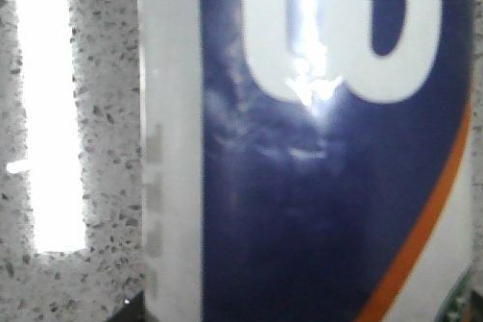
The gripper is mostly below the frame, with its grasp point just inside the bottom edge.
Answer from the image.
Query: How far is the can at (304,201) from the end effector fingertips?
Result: 5.1 centimetres
